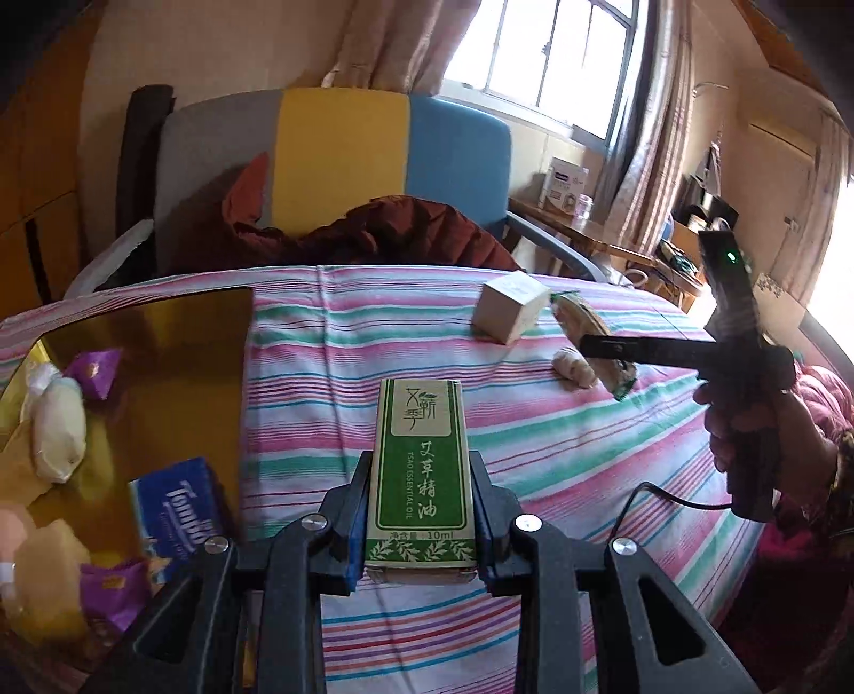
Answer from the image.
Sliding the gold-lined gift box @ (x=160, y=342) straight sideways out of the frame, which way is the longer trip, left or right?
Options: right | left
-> right
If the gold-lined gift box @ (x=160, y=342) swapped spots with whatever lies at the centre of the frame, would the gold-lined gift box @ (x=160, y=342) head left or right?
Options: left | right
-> right
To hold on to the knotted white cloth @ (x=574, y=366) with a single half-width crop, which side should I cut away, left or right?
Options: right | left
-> left
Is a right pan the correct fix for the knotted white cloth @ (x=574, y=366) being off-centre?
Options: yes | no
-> yes
